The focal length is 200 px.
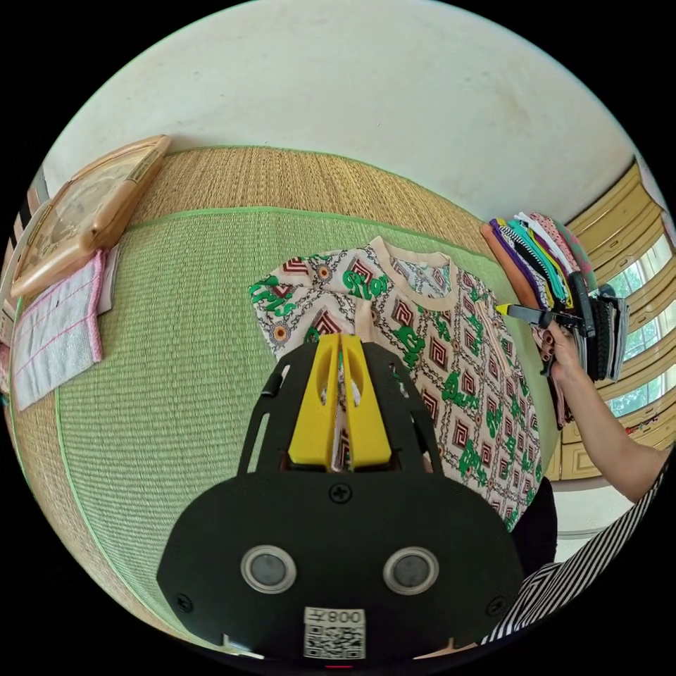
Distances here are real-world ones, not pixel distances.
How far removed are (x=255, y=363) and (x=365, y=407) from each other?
6.83 inches

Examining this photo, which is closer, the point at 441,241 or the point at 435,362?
the point at 435,362

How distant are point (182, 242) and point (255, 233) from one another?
11.7 cm

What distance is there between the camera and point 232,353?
209 millimetres

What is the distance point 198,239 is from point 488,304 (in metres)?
0.666

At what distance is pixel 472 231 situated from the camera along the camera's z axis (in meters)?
0.624

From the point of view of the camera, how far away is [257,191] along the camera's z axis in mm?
293

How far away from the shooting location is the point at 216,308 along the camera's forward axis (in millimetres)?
215

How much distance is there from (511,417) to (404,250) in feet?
1.550

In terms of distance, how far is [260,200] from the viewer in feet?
0.951

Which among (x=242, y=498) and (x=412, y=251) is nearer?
(x=242, y=498)

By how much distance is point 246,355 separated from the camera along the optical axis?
0.215m

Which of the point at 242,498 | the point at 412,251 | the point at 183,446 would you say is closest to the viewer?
the point at 242,498

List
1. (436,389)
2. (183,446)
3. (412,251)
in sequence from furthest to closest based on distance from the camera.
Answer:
1. (412,251)
2. (436,389)
3. (183,446)

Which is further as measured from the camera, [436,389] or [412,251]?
[412,251]

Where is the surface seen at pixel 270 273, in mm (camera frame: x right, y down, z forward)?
(-97, -97, 255)

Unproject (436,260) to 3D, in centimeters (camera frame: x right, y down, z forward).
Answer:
(22.5, -19.5, 41.0)

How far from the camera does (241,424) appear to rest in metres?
0.191

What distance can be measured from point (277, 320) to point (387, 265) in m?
0.219

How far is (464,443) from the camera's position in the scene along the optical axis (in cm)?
28.3

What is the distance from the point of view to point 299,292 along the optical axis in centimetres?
25.9

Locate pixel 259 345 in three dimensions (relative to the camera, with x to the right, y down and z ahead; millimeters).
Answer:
(-95, 2, 223)

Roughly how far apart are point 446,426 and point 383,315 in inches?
8.23
